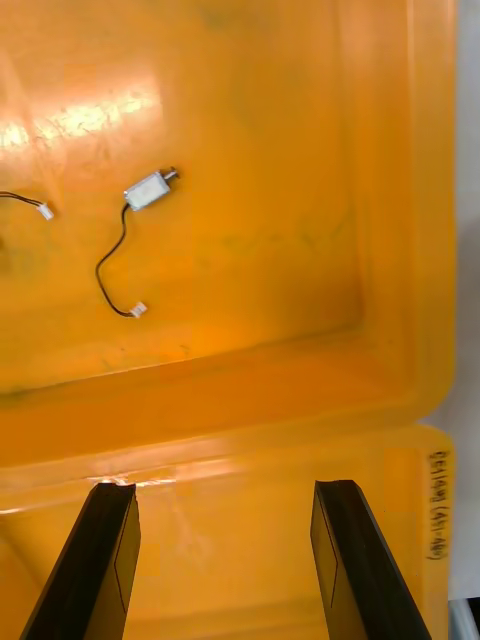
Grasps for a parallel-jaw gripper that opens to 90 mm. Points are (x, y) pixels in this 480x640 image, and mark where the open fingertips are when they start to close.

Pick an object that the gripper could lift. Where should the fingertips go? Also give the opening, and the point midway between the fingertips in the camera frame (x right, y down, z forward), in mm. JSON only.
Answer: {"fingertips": [[136, 155], [172, 216]], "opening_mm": 34, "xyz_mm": [-38, -63, 199]}

